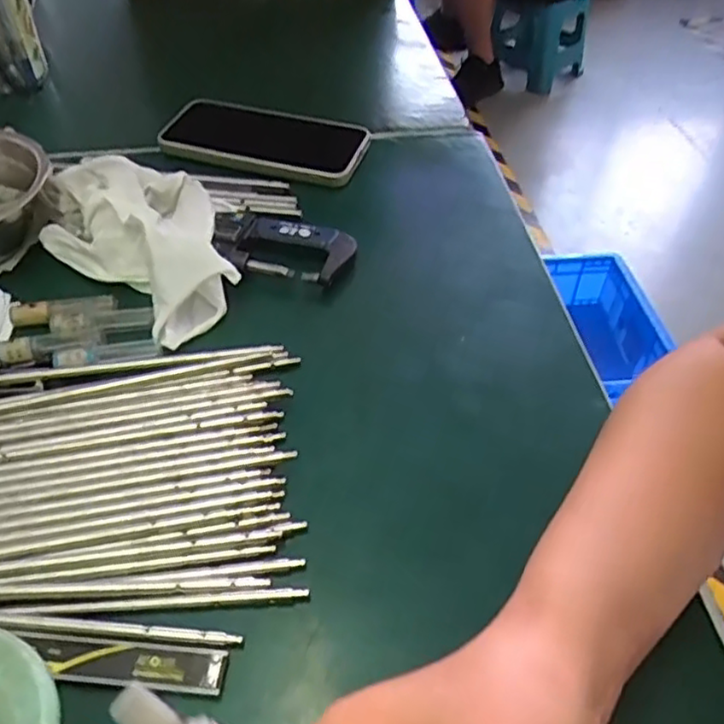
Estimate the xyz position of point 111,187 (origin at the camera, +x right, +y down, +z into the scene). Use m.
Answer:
(-0.153, -0.107, 0.417)

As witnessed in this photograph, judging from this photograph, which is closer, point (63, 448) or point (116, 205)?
point (63, 448)

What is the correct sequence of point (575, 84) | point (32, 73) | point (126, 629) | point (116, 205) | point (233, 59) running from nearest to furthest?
point (126, 629) < point (116, 205) < point (32, 73) < point (233, 59) < point (575, 84)

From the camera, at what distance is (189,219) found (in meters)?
0.41

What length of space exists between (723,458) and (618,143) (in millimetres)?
1482

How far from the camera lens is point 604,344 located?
113.4 centimetres

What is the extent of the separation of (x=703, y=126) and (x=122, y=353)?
5.788ft

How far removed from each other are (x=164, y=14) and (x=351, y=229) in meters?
0.48

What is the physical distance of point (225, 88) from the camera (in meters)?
0.80

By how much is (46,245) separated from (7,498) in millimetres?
183

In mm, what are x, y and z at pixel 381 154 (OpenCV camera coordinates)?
(14, -155, 511)

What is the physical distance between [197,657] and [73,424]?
0.13 metres

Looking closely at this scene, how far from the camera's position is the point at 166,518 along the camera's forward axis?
296mm

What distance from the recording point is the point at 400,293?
43.8 centimetres

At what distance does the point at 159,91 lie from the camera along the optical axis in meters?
0.87

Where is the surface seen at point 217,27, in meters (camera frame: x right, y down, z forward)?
(-0.161, -0.371, 0.758)

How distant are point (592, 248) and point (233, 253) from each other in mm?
1595

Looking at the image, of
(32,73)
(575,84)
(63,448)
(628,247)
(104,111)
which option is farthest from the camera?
(628,247)

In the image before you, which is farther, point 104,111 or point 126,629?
point 104,111

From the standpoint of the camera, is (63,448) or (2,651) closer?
(2,651)

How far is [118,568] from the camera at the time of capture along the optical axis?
0.29m

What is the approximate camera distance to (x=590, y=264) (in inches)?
43.53

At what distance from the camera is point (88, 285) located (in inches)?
16.44
